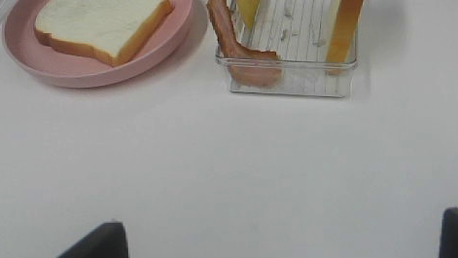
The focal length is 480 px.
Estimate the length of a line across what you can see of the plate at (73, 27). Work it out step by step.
True span: about 19.9 cm
Endpoints: (3, 42), (191, 4)
Span in pixels = sqrt((191 - 3)^2 + (42 - 4)^2) = 192 px
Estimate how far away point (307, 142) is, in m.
0.444
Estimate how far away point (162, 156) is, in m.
0.443
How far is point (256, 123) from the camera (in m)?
0.463
